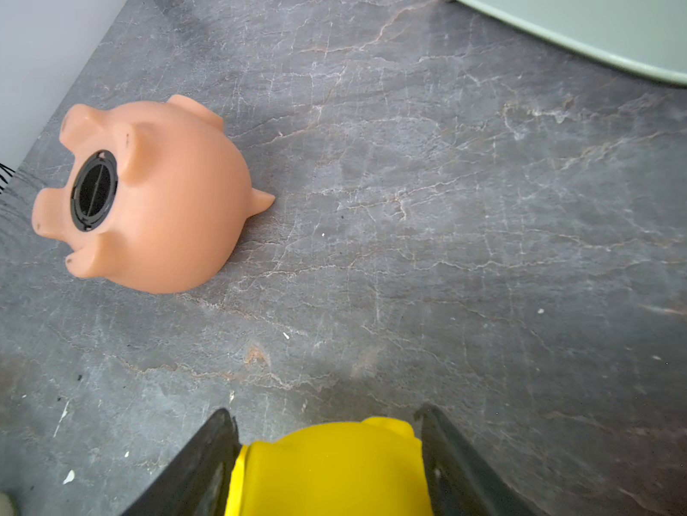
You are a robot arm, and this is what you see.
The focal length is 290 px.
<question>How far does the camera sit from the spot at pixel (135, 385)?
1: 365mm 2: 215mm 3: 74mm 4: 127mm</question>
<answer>2</answer>
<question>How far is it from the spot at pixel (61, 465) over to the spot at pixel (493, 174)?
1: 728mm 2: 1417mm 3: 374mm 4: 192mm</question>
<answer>3</answer>
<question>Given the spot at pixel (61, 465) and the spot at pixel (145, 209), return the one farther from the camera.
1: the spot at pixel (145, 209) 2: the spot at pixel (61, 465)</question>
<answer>2</answer>
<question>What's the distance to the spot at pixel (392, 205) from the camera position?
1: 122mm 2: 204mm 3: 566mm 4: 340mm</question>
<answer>2</answer>
